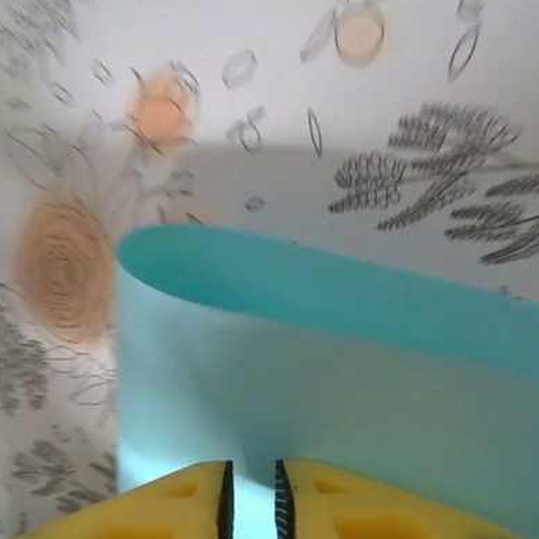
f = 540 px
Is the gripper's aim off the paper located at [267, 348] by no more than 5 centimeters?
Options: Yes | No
Yes
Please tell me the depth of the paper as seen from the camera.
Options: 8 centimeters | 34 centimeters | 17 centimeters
8 centimeters
